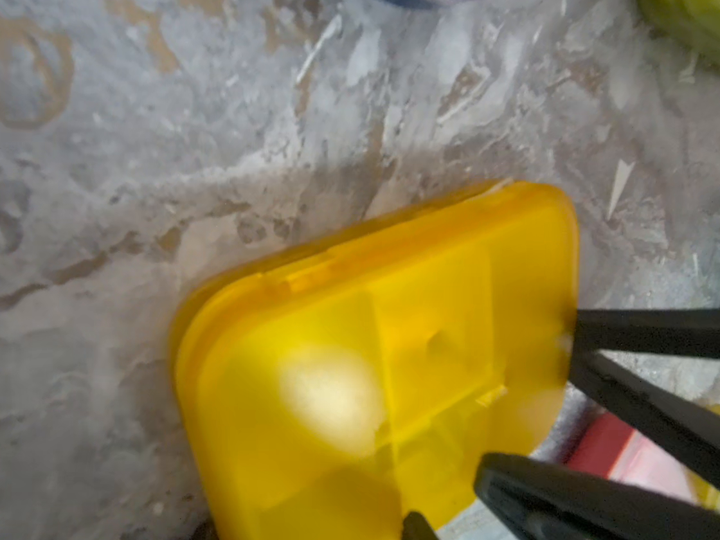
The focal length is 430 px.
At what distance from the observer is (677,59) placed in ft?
0.488

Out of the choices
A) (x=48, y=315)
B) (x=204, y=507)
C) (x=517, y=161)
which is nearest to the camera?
(x=48, y=315)

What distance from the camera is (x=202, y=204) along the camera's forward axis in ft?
0.234

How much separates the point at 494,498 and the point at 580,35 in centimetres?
11.0

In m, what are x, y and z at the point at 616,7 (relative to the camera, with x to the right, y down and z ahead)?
(0.066, -0.064, 0.125)

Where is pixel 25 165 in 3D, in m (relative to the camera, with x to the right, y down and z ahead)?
(-0.047, -0.014, 0.056)

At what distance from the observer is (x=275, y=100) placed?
0.075 metres

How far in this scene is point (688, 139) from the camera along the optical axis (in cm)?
16.6

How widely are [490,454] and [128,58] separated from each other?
0.105 metres

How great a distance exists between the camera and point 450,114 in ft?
0.327

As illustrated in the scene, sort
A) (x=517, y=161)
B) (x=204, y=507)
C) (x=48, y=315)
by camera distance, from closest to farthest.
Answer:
(x=48, y=315) < (x=204, y=507) < (x=517, y=161)

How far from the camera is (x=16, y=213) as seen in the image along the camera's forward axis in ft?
0.184

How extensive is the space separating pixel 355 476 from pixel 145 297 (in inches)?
1.94

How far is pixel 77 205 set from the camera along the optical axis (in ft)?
0.198

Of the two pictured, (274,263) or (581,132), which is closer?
(274,263)

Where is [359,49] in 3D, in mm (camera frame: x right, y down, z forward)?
(-1, -38, 83)

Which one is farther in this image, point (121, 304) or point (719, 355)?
point (719, 355)

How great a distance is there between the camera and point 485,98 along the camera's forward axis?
0.344 ft

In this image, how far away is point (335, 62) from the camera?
0.081 metres

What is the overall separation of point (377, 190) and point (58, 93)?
5.8 cm

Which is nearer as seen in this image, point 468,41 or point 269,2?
point 269,2

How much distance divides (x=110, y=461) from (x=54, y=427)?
0.037ft

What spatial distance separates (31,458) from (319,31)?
83 mm
